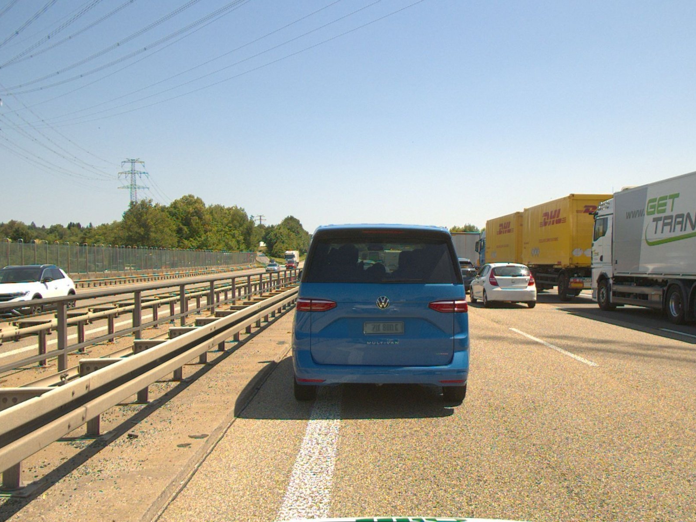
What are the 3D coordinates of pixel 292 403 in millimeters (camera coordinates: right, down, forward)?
(-590, 1442, 7502)

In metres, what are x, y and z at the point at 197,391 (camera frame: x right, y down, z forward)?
(-1.64, 1.36, 7.76)

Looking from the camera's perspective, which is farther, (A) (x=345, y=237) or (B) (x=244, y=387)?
(B) (x=244, y=387)

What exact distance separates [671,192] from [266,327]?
36.3ft

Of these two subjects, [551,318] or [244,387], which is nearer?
[244,387]

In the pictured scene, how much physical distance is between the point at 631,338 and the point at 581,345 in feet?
6.38

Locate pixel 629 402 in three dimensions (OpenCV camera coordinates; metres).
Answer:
(3.08, 1.47, 7.58)

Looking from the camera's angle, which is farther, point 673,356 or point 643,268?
point 643,268

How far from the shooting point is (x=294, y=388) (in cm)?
842

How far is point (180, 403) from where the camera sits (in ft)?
23.3

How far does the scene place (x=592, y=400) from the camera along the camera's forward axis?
25.2ft

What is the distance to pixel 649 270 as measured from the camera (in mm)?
19409

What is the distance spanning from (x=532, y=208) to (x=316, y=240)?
1067 inches

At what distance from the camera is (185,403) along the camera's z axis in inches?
281

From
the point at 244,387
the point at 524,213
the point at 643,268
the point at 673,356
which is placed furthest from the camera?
the point at 524,213

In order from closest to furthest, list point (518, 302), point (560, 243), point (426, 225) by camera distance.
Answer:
point (426, 225), point (518, 302), point (560, 243)

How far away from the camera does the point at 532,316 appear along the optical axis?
19988mm

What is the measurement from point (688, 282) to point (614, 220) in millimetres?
4800

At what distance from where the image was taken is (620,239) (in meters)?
21.5

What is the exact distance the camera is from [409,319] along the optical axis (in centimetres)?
705

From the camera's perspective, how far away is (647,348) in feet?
41.2

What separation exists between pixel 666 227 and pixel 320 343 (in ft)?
47.0

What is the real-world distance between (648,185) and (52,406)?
18.8 m
